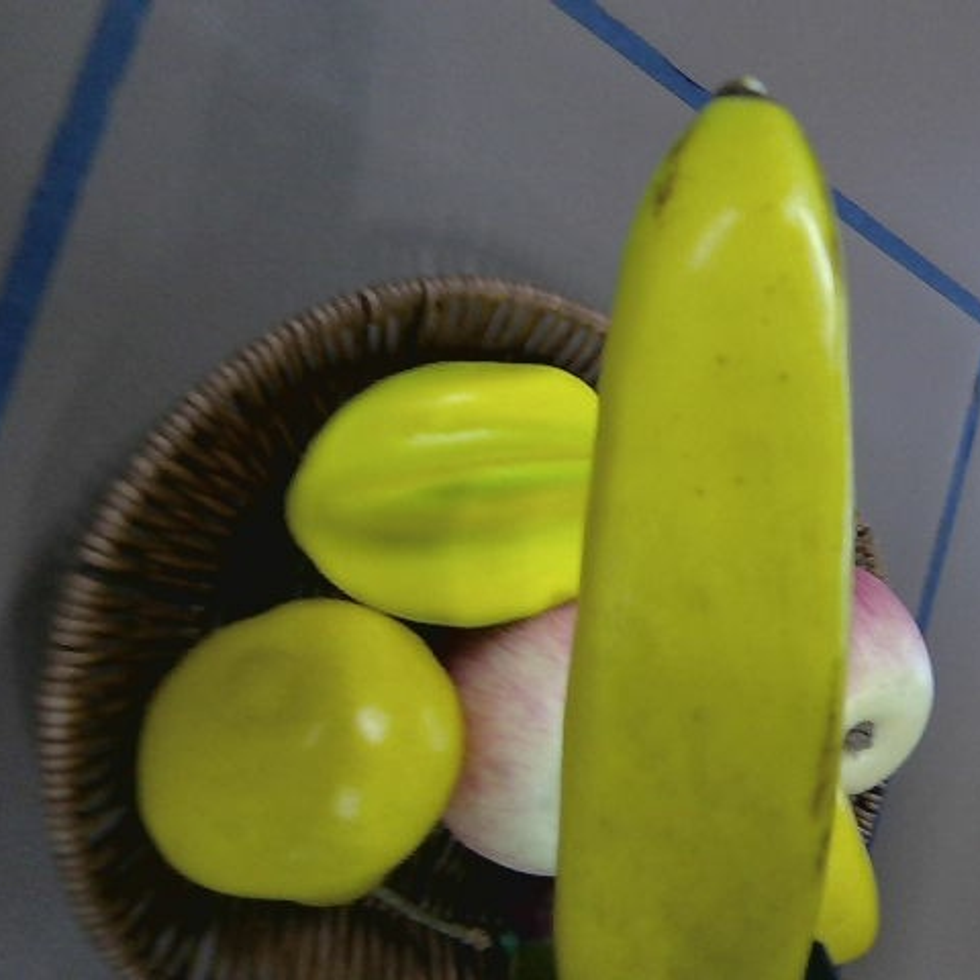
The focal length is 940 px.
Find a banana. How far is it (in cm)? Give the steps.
Position in the image: (705, 703)
Edges: (586, 527), (850, 548)
Apparent size = √((850 − 586)² + (548 − 527)²) = 265 px
True size ≈ 3.2 cm
Distance = focal length × true size ÷ apparent size = 940 × 3.2 ÷ 265 = 11.4 cm
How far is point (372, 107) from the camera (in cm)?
28.6
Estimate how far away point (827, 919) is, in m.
0.273
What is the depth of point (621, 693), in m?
0.111
